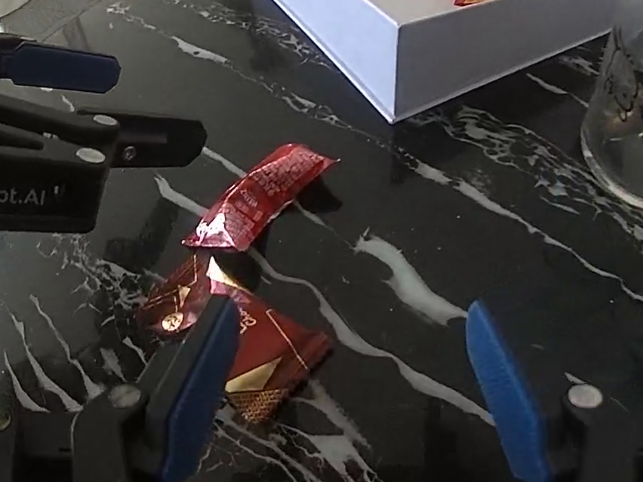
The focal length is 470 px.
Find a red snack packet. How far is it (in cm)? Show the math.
Position in the image: (272, 185)
Edges: (208, 247), (308, 149)
Apparent size = √((308 − 208)² + (247 − 149)²) = 140 px
Physical size ≈ 6.1 cm
Distance = focal length × physical size / apparent size = 470 × 6.1 / 140 = 20.5 cm
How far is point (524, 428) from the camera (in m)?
0.07
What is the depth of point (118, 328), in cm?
17.2
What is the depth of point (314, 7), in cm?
26.6
